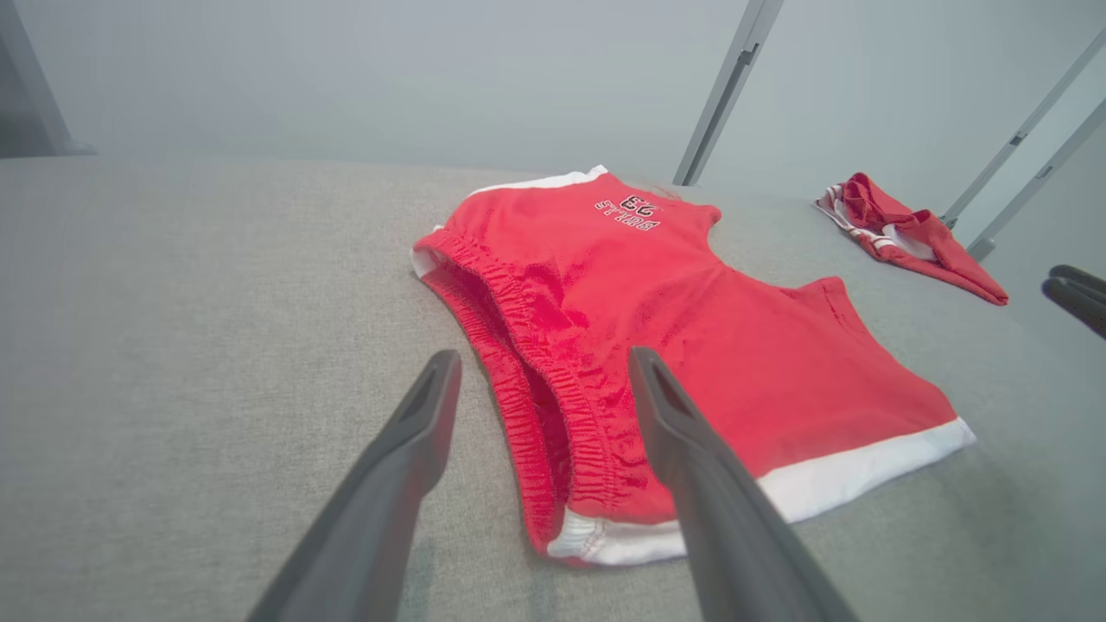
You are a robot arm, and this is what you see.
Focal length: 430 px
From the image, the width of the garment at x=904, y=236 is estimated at 0.066 m.
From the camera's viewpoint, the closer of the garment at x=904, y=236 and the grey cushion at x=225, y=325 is the grey cushion.
